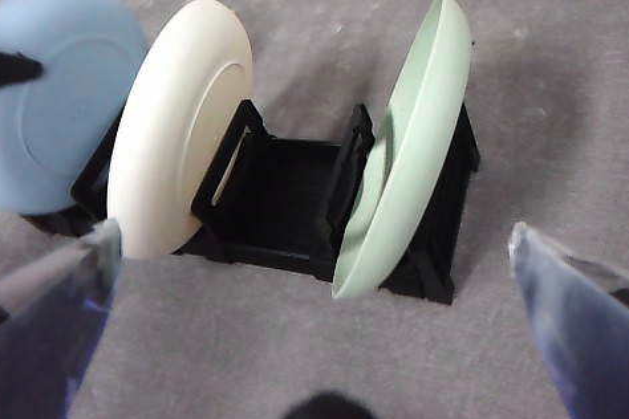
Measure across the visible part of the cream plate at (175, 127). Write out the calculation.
True span ~ 17.6 cm
Edges: (128, 258), (223, 6)
Span in the image = sqrt((223 - 128)**2 + (258 - 6)**2) = 269 px
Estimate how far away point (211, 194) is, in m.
0.432
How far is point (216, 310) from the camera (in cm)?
46.0
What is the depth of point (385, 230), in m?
0.276
